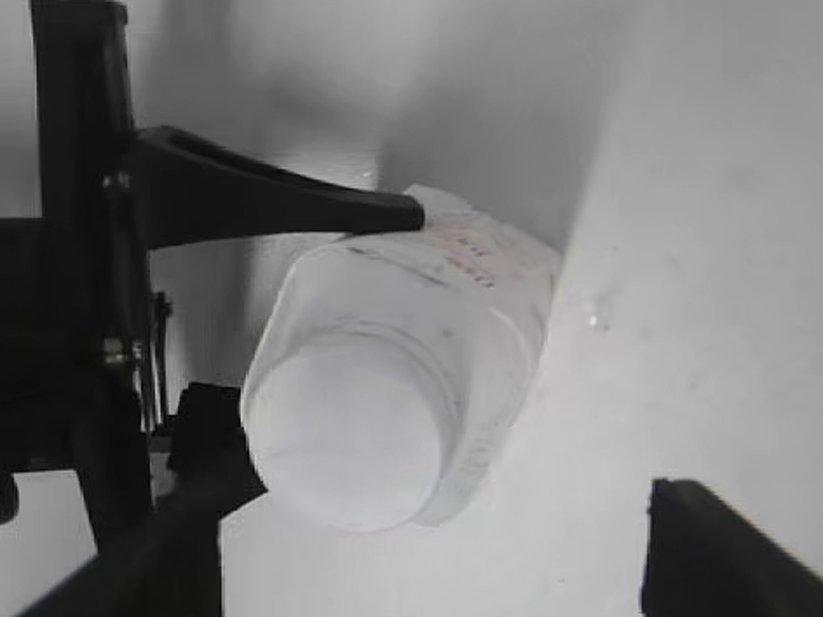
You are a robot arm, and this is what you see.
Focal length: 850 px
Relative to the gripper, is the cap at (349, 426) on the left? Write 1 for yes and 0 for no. 1
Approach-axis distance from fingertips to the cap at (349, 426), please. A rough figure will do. 43 millimetres
